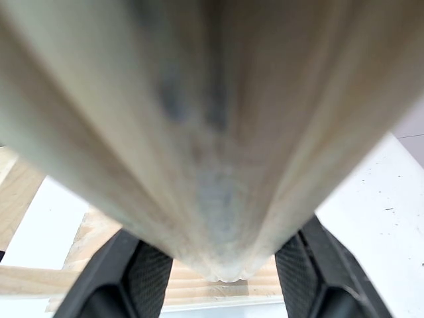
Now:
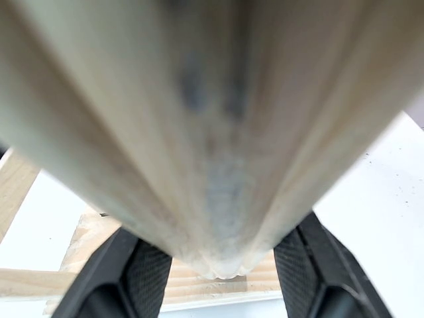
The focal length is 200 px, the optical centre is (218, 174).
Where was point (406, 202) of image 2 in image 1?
[366, 175]
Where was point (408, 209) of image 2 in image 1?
[367, 180]
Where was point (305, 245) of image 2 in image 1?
on the gripper
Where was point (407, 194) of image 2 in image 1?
[368, 169]
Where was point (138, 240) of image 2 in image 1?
on the gripper
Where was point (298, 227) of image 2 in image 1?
on the gripper
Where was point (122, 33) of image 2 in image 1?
out of view
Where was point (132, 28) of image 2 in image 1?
out of view
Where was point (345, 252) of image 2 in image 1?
on the gripper
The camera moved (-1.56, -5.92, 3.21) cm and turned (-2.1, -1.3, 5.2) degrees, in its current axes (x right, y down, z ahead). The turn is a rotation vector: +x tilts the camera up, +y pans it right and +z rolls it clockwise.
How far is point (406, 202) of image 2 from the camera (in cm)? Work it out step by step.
In image 1: (366, 175)
Lens distortion: small
With the camera's turn undone = (366, 175) rotated by (2.1, 1.3, -5.2) degrees = (373, 154)
Parallax in y = 154 − 202 = -48 px
Pixels from centre = 154 − 174 = -20 px
Depth = (focal length × move down − pixels from centre × move ahead) ÷ parallax = (200 × (-5.92) − (-20) × 3.21) ÷ (-48) = (-1184 − (-64.2)) ÷ (-48) = -1119.8 ÷ (-48) = 23.3 cm
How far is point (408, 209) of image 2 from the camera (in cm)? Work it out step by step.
In image 1: (367, 180)
Lens distortion: small
With the camera's turn undone = (367, 180) rotated by (2.1, 1.3, -5.2) degrees = (374, 159)
Parallax in y = 159 − 209 = -50 px
Pixels from centre = 159 − 174 = -15 px
Depth = (focal length × move down − pixels from centre × move ahead) ÷ parallax = (200 × (-5.92) − (-15) × 3.21) ÷ (-50) = (-1184 − (-48.15)) ÷ (-50) = -1135.85 ÷ (-50) = 22.7 cm
